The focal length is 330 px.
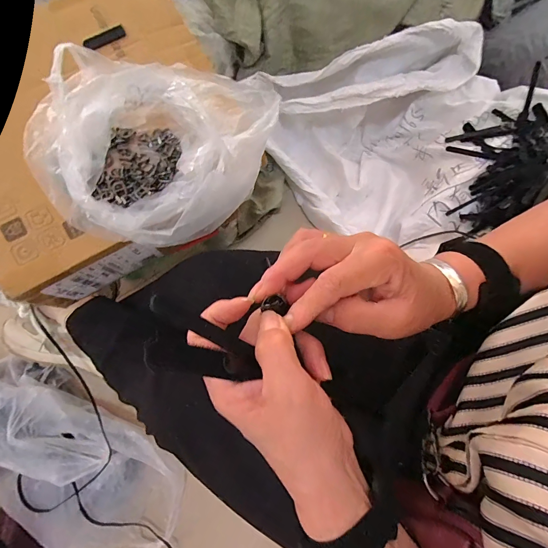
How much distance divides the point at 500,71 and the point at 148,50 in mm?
751

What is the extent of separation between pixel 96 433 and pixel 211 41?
78.9cm

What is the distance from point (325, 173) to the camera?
792 mm

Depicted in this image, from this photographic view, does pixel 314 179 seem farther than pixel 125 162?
Yes

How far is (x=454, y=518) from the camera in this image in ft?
0.68

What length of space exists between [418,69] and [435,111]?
10.3cm

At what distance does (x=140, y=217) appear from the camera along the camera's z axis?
1.217 ft

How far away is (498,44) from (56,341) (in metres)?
1.10

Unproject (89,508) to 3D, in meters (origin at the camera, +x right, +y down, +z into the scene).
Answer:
(-0.332, 0.420, 0.589)

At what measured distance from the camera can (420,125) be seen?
0.74 m

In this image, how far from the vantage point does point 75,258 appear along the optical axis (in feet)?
1.39

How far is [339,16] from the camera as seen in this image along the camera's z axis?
0.64m

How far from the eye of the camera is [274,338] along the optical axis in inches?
7.47

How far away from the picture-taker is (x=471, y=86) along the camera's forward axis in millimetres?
677

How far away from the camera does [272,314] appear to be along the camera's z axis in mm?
211

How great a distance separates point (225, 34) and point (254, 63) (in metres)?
0.07

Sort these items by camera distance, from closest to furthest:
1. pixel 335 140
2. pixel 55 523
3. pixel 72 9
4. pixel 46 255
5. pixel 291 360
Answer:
pixel 291 360 → pixel 46 255 → pixel 72 9 → pixel 55 523 → pixel 335 140

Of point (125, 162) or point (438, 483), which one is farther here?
point (125, 162)

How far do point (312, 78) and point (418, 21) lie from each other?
0.22 m

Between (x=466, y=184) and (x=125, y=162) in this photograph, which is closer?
(x=125, y=162)

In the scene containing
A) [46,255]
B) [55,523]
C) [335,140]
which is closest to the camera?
[46,255]

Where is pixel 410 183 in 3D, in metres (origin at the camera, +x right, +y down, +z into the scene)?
(0.309, -0.205, 0.746)

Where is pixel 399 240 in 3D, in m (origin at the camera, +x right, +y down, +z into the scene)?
(0.266, -0.071, 0.694)
